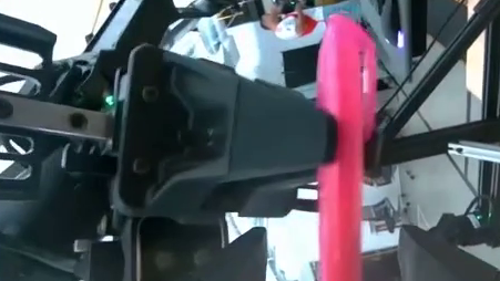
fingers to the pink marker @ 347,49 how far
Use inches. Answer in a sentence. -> The Euclidean distance from the gripper fingertips to the pink marker @ 347,49 is 2.2 in.
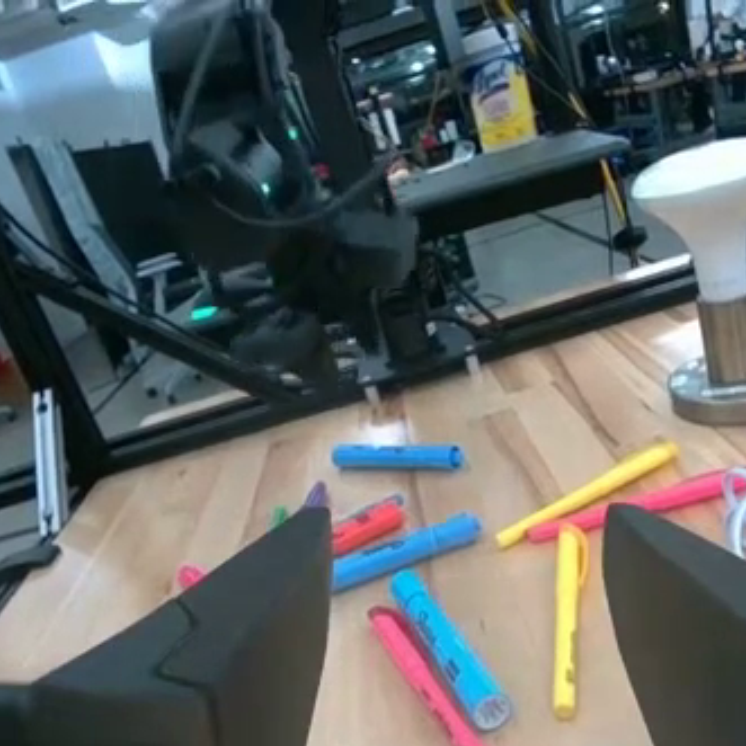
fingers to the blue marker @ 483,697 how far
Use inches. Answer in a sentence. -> The Euclidean distance from the gripper fingertips to the blue marker @ 483,697 is 8.9 in.
